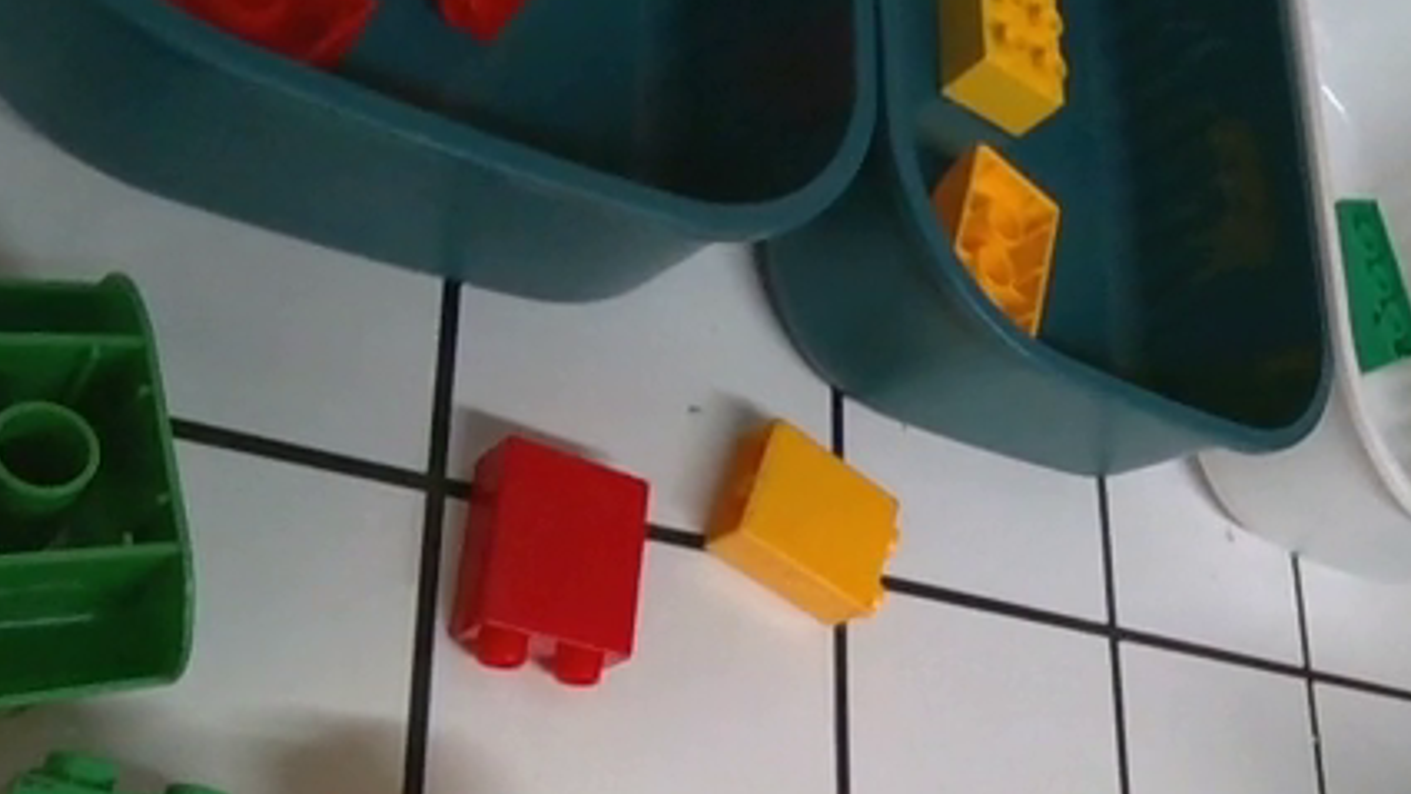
Width across the orange brick seen at (811, 516), please. [millimetres] Leave out the unit.

43

need distance the red brick seen at (556, 553) to the hollow green brick seen at (34, 486)
[millimetres] Leave out the unit.

93

would the red brick seen at (556, 553) be more than 61 millimetres across
Answer yes or no.

No

